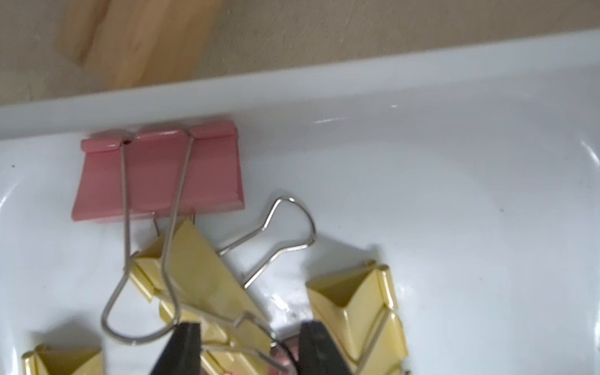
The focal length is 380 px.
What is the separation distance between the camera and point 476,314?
0.147 meters

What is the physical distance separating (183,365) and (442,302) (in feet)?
0.327

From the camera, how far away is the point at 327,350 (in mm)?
92

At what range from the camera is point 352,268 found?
0.458 ft

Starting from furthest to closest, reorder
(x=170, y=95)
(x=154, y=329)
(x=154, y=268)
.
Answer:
1. (x=154, y=329)
2. (x=154, y=268)
3. (x=170, y=95)

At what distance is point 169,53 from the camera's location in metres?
0.068

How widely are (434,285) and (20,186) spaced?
5.64 inches

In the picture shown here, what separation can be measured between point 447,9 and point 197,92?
0.094 meters

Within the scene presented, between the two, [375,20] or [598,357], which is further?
[598,357]

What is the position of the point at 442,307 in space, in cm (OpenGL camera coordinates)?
(4.7, -3.7, -14.6)

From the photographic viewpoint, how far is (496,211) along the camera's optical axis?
13.8 cm

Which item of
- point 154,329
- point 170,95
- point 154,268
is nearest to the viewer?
point 170,95

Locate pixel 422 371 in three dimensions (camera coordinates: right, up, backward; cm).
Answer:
(4.1, -5.9, -15.2)

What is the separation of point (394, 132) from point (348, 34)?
0.033m

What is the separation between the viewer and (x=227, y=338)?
0.125 metres

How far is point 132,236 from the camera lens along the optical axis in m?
0.125

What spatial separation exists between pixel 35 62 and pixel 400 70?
0.114 m

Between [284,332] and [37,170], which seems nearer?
[37,170]

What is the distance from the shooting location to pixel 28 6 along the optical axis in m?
0.106

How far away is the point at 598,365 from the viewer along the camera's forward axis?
0.509 ft

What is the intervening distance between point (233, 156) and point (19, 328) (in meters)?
0.096

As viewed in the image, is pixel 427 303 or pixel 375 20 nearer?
pixel 375 20

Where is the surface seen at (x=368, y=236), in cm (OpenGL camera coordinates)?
(2.2, -1.4, -13.7)
